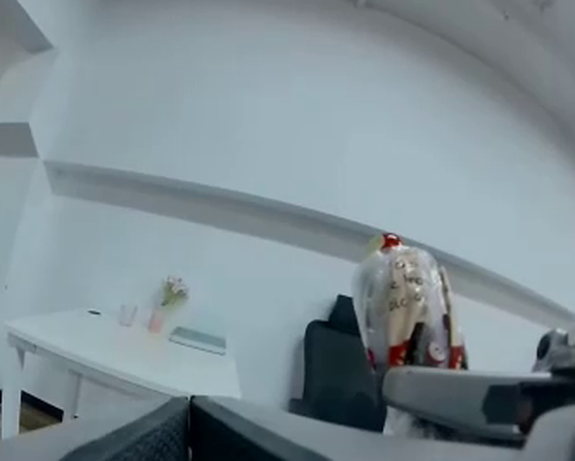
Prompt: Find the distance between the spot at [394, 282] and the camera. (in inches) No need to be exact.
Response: I'd say 8 inches.

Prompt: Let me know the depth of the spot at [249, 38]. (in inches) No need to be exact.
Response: I'd say 55 inches.

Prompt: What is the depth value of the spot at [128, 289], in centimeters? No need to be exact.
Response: The camera is 110 centimeters from the spot at [128, 289].

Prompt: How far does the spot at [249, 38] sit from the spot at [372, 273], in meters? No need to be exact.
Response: About 1.65 meters, straight-line.

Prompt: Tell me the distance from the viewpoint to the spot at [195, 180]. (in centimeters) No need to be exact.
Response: Around 114 centimeters.

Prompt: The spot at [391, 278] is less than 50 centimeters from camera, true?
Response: yep

